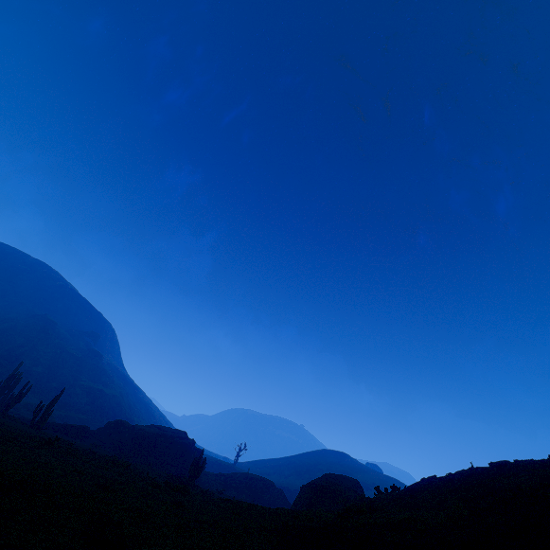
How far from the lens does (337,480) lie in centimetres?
2568

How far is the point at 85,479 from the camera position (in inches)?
383

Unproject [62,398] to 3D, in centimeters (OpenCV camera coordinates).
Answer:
(-4392, 2566, 6237)

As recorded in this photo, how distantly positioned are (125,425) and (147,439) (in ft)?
21.8

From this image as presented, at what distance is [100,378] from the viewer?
7729 centimetres

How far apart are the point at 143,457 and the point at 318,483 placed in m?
22.5

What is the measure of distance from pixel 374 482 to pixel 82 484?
3411 inches

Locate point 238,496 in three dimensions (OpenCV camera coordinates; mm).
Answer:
(-4961, 29856, 39867)

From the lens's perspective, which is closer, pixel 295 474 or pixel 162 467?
pixel 162 467

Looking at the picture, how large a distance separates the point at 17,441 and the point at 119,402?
68922mm

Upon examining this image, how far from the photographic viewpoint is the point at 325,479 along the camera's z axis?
25720 millimetres

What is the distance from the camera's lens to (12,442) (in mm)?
12270

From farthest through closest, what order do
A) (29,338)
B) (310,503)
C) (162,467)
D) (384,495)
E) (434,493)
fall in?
1. (29,338)
2. (162,467)
3. (310,503)
4. (384,495)
5. (434,493)

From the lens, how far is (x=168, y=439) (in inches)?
1501

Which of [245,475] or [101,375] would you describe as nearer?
[245,475]

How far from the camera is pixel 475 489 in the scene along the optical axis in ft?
33.9

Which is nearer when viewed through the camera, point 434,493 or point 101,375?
point 434,493

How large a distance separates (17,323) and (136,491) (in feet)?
288

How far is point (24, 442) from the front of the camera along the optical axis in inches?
549

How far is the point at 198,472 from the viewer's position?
25900 millimetres

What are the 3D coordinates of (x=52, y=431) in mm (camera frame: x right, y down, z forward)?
(-24441, 17251, 32981)

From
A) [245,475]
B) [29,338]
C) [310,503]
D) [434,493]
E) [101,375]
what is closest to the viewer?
[434,493]

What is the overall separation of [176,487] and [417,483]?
11275mm
